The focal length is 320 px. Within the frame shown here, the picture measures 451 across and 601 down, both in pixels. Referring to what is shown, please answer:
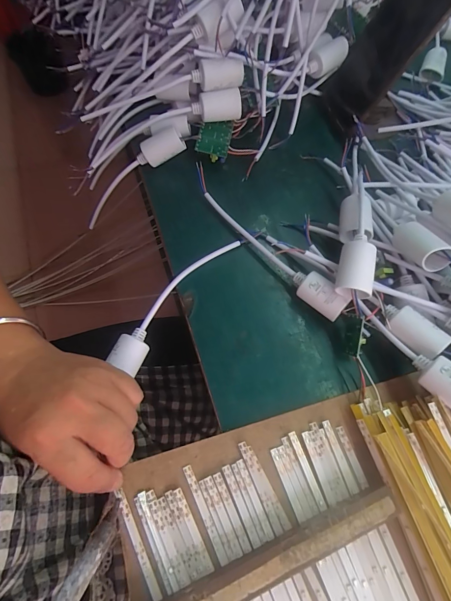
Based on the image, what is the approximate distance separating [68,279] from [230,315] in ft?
3.060

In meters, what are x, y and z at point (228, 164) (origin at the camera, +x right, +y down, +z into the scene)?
(0.003, -0.158, 0.375)

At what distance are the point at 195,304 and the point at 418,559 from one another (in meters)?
0.252

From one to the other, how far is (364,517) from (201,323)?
190 mm

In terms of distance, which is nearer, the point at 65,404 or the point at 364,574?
the point at 65,404

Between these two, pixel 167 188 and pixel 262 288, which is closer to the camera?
pixel 262 288

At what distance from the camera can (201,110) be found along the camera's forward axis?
0.358 meters

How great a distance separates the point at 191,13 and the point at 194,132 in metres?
0.104

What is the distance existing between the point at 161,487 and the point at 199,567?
0.056 metres

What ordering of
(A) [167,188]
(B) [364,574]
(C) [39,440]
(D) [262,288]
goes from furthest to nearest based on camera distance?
(A) [167,188]
(D) [262,288]
(B) [364,574]
(C) [39,440]

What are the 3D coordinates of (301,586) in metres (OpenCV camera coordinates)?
(0.052, 0.195, 0.220)

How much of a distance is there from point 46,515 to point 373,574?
246mm

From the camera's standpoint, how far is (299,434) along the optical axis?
0.846ft

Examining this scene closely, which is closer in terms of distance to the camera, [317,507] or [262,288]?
[317,507]

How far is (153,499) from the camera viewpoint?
23.4 centimetres

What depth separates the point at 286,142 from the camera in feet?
1.288

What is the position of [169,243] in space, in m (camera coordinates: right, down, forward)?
(-0.059, -0.061, 0.343)

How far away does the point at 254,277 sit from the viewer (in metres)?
0.322

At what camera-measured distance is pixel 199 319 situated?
0.299 metres

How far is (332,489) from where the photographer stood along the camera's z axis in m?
0.245

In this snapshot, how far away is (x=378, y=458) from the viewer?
244 mm

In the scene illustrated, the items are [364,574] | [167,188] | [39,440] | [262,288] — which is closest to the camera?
[39,440]

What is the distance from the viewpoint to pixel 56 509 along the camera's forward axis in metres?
0.261
